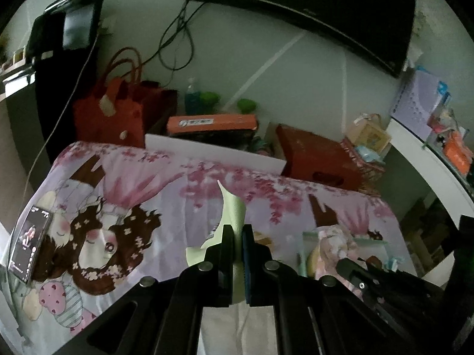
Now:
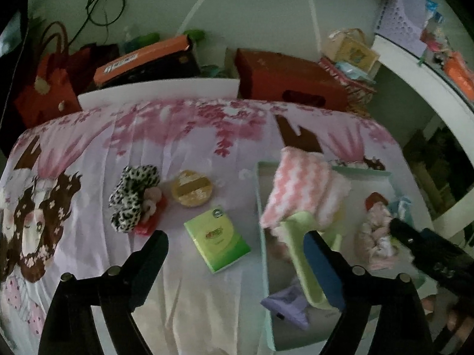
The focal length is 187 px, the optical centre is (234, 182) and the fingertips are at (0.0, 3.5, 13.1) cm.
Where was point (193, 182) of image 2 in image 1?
[261, 240]
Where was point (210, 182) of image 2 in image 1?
[270, 241]
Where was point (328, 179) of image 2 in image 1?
[347, 246]
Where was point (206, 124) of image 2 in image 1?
[262, 196]
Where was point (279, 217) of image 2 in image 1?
[320, 268]
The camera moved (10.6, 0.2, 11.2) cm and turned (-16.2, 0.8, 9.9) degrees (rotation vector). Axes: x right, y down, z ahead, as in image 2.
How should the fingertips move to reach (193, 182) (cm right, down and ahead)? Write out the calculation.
Same point in image 1: (261, 240)
Lens distortion: small
Corrected for the turn = (261, 240) rotated by (16.2, -0.8, -9.9) degrees = (262, 181)
Shift in x = 262 − 193 = 69 px
Pixels from centre = 262 − 234 = 28 px
Depth = (focal length × move right − pixels from centre × move ahead) ÷ shift = (187 × 10.6 − 28 × 11.2) ÷ 69 = (1982.2 − 313.6) ÷ 69 = 1668.6 ÷ 69 = 24.2 cm
Right of the camera = (x − centre x) × depth ÷ focal length = (193 − 234) × 24.2 ÷ 187 = -5.3 cm
Down from the camera = (y − centre y) × depth ÷ focal length = (182 − 182) × 24.2 ÷ 187 = 0.0 cm
Offset = (right, down, depth) − fingertips = (-5.3, 0.0, 24.2) − (0.0, 3.5, 13.1) = (-5.3, -3.5, 11.1) cm
Is that point where the fingertips would close? no
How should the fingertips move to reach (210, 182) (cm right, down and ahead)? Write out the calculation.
Same point in image 1: (270, 241)
Lens distortion: small
Corrected for the turn = (270, 241) rotated by (16.2, -0.8, -9.9) degrees = (271, 180)
Shift in x = 271 − 210 = 61 px
Pixels from centre = 271 − 234 = 37 px
Depth = (focal length × move right − pixels from centre × move ahead) ÷ shift = (187 × 10.6 − 37 × 11.2) ÷ 61 = (1982.2 − 414.4) ÷ 61 = 1567.8 ÷ 61 = 25.7 cm
Right of the camera = (x − centre x) × depth ÷ focal length = (210 − 234) × 25.7 ÷ 187 = -3.3 cm
Down from the camera = (y − centre y) × depth ÷ focal length = (182 − 182) × 25.7 ÷ 187 = 0.0 cm
Offset = (right, down, depth) − fingertips = (-3.3, 0.0, 25.7) − (0.0, 3.5, 13.1) = (-3.3, -3.5, 12.6) cm
Is that point where the fingertips would close? no
